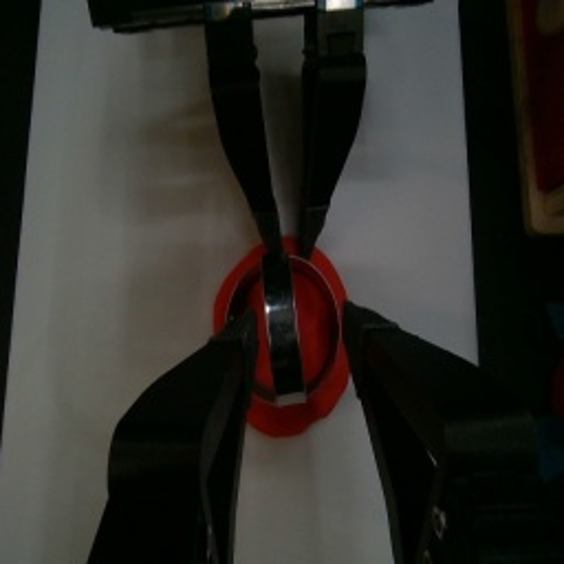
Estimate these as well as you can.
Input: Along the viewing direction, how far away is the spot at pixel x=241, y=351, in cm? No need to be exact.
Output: 11 centimetres or so.
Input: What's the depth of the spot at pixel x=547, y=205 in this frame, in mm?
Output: Approximately 207 millimetres.
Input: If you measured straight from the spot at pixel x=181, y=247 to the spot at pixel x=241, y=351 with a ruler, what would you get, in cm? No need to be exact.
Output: They're about 12 centimetres apart.
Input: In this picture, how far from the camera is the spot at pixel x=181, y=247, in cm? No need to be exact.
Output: 21 centimetres or so.
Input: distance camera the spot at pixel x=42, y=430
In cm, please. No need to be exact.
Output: Estimated at 20 centimetres.
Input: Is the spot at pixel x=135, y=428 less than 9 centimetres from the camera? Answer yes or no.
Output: Yes
